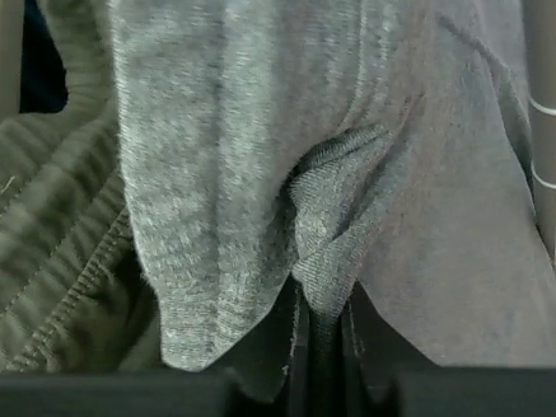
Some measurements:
Point to the dark olive-green cloth shorts. Write 'n/a' for anything that's not in the picture.
(22, 240)
